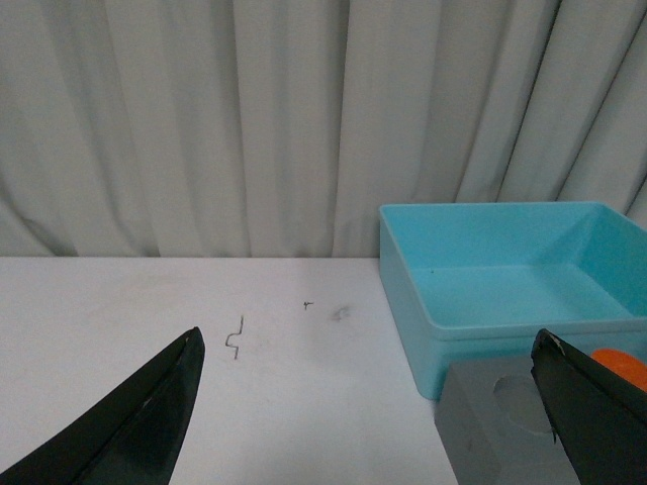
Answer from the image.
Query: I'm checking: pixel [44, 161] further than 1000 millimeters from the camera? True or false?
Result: False
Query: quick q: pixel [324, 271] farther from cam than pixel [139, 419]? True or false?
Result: True
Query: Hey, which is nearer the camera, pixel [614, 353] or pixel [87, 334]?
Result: Pixel [614, 353]
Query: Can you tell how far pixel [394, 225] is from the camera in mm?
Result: Around 537 millimeters
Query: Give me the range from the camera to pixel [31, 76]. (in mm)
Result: Around 436 millimeters
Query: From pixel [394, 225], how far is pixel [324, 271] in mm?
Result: Around 119 millimeters
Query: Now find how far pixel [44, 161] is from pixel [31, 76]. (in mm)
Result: Around 102 millimeters
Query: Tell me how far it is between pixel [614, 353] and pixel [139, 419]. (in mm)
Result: Around 387 millimeters
